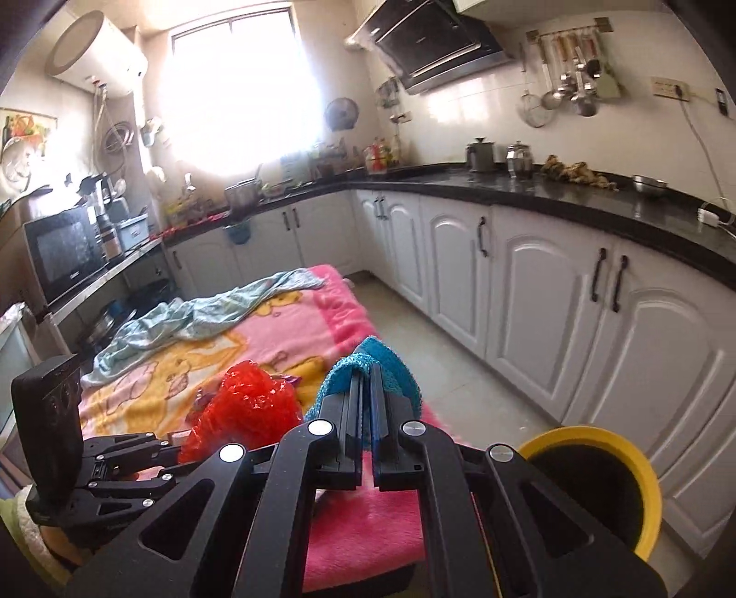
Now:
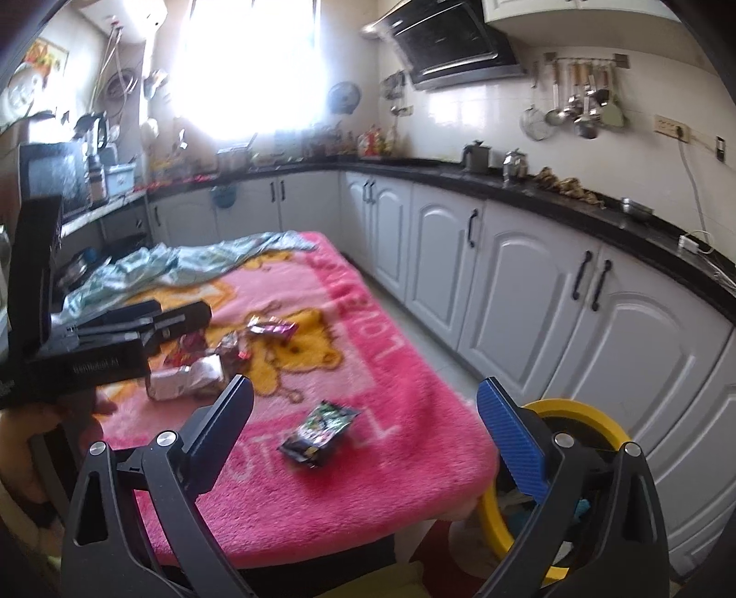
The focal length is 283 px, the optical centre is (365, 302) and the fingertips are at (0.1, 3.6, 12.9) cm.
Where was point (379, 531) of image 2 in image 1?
[363, 574]
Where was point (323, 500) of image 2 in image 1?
[315, 546]
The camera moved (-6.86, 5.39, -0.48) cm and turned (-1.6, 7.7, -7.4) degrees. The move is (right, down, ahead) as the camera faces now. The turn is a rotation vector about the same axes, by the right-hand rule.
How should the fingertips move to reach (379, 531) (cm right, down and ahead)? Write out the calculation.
Same point in image 1: (363, 574)
Lens distortion: too large to triangulate
Estimated depth ~ 17.8 cm
Right of the camera ~ 1.2 cm
Down from the camera ~ 19.1 cm
Offset = (right, down, depth) - fingertips = (1.2, 19.1, 17.8) - (0.1, 3.6, 12.9) = (1.1, 15.5, 4.9) cm
If I closed now, would that point be between the fingertips? no
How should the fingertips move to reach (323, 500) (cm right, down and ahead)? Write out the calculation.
Same point in image 1: (315, 546)
Lens distortion: too large to triangulate
Estimated depth ~ 19.8 cm
Right of the camera ~ -3.6 cm
Down from the camera ~ 17.0 cm
Offset = (right, down, depth) - fingertips = (-3.6, 17.0, 19.8) - (0.1, 3.6, 12.9) = (-3.7, 13.4, 6.9) cm
If I closed now, would that point be between the fingertips? no
